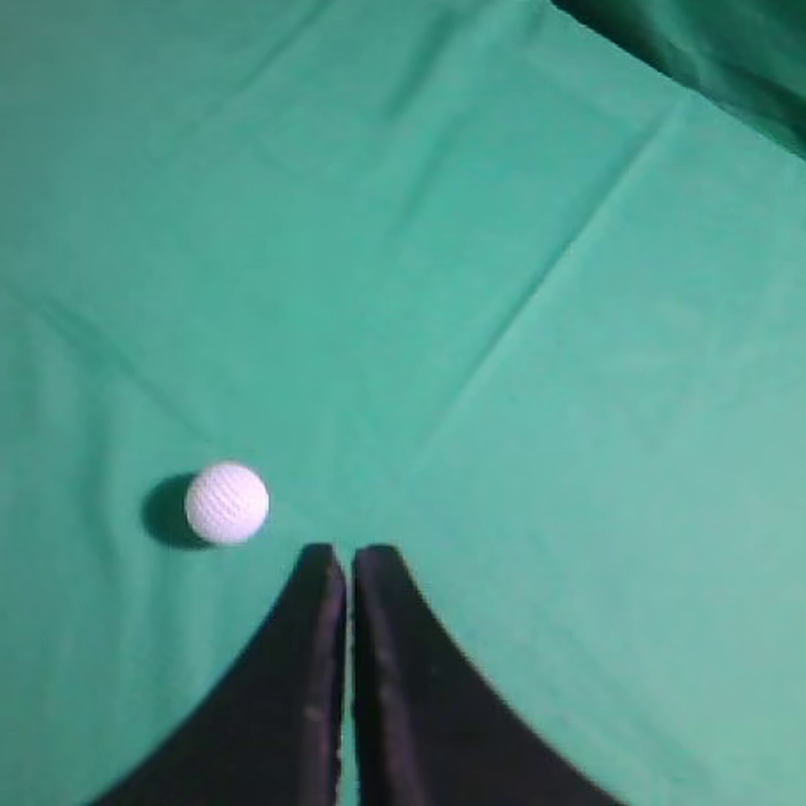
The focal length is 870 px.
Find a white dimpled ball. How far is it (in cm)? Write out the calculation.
Position in the image: (227, 497)
Opposite edges: (186, 502), (267, 502)
Apparent size = 267 - 186 = 81 px
True size ≈ 4.0 cm
Depth = focal length * true size / apparent size = 870 * 4.0 / 81 = 43.0 cm
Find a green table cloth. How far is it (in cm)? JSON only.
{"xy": [352, 227], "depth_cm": 51.5}
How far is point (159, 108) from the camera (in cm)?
53.8
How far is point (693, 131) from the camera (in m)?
0.547
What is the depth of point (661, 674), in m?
0.439
